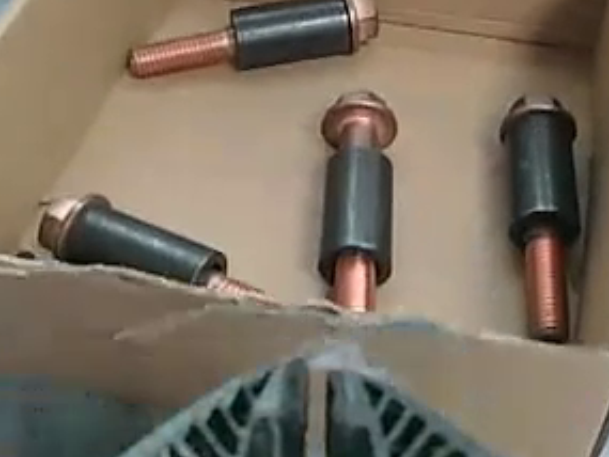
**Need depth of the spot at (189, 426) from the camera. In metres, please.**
0.113 m

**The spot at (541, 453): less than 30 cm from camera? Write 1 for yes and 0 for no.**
1

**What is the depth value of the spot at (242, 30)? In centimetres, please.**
28.5 cm

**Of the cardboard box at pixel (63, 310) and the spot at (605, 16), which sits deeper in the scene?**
The spot at (605, 16)

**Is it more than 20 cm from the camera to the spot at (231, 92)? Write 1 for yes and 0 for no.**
1

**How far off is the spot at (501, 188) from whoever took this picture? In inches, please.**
10.2 in

